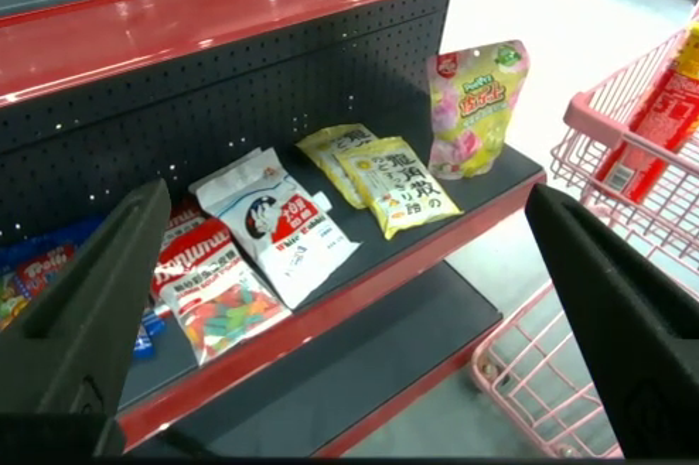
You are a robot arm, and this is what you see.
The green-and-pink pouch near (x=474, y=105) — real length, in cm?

about 19.9 cm

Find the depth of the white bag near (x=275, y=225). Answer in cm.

about 63.1 cm

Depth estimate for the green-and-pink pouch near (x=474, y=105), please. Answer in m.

about 0.689 m

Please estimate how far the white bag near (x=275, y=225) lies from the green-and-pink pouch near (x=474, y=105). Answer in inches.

about 13.7 in

